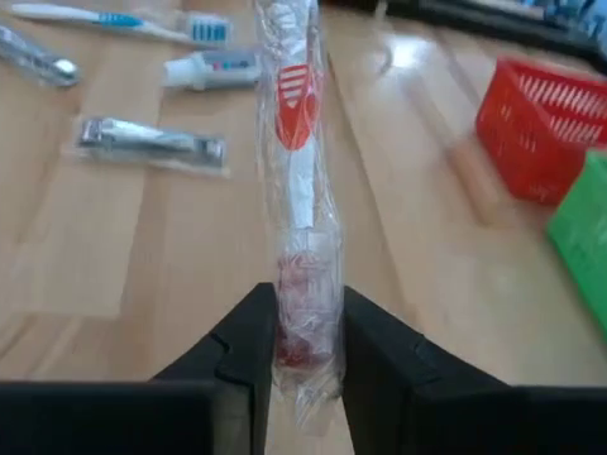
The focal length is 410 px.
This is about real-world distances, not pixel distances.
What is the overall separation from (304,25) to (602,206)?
0.205 m

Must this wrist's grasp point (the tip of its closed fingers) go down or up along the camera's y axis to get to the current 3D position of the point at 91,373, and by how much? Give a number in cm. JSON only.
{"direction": "down", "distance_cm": 3.6}

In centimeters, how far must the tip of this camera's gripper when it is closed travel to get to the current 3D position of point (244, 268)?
9.6

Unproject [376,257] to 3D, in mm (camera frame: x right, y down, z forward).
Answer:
(40, 16, 230)

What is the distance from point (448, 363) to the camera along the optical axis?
67 millimetres

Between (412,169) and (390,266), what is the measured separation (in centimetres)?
9.6

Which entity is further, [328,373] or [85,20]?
[85,20]

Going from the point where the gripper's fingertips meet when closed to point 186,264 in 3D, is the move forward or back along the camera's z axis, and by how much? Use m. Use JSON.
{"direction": "forward", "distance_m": 0.082}

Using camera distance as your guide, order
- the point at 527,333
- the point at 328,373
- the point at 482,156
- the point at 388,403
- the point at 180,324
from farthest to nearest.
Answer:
the point at 482,156 → the point at 527,333 → the point at 180,324 → the point at 328,373 → the point at 388,403

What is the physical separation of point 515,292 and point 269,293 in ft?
0.648

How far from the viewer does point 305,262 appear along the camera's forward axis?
0.100 metres

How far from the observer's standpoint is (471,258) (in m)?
0.252

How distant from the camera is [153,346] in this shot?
0.162m

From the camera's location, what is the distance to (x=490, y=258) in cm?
25.7

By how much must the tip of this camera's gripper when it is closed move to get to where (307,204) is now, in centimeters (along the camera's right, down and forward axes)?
(-0.1, -2.6, 0.3)

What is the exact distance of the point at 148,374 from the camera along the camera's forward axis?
154 mm

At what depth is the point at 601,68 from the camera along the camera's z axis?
0.557m

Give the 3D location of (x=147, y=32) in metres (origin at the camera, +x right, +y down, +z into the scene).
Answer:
(-0.123, -0.153, 0.313)

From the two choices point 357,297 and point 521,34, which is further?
point 521,34

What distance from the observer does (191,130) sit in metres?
0.256

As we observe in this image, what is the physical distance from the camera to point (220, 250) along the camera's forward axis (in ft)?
0.665

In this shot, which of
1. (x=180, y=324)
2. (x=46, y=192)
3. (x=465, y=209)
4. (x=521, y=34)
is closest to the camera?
(x=180, y=324)

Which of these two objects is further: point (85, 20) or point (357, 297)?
point (85, 20)

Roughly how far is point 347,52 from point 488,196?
0.639 ft

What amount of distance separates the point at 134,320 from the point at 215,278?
0.135 ft

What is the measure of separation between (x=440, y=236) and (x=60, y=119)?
23.8cm

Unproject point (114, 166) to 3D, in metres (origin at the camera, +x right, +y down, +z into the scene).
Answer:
(-0.104, -0.034, 0.218)
